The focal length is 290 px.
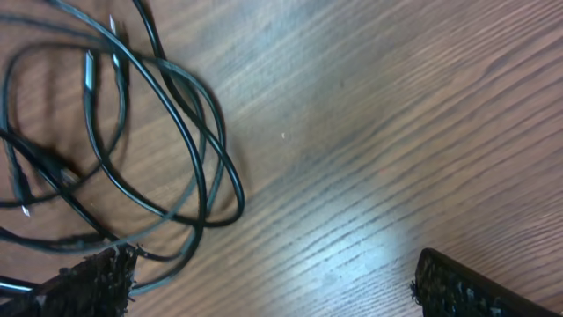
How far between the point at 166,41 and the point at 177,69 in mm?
19

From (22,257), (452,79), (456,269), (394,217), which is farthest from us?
(22,257)

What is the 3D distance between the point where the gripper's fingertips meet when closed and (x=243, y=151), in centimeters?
11.9

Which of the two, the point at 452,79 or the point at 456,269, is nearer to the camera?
the point at 456,269

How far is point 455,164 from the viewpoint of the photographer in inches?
7.75

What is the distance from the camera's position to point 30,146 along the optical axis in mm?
212

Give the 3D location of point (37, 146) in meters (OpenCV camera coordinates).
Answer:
(-0.182, -0.008, 0.213)

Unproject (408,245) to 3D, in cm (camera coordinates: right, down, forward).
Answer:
(9.7, 6.6, 21.2)

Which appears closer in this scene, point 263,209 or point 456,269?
point 456,269

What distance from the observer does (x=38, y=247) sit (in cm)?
23.1

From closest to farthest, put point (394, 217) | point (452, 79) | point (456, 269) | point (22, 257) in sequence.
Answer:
point (456, 269)
point (452, 79)
point (394, 217)
point (22, 257)

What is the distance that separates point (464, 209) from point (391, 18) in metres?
0.141

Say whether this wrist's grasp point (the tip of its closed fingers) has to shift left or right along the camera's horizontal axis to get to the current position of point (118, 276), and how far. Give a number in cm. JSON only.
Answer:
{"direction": "left", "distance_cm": 4.7}

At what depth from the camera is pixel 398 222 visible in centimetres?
20.9

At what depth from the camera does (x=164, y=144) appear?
0.679 feet

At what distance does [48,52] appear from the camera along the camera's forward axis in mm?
197

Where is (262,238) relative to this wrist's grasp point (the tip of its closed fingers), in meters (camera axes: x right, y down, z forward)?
(-0.012, 0.027, 0.123)

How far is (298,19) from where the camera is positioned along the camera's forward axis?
18.3cm

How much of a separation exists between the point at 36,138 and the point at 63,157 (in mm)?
24

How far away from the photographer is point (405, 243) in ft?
0.695

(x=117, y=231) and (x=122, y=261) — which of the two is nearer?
(x=122, y=261)

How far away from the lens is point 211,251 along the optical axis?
22.3cm

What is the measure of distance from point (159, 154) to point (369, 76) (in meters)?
0.157

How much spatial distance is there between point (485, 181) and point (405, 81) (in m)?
0.091

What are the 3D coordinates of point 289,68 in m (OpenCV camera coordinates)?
(0.007, -0.059, 0.190)

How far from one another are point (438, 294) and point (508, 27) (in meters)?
0.182

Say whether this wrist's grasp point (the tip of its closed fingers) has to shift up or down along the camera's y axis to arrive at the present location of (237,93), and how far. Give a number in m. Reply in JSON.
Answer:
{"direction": "up", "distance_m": 0.078}
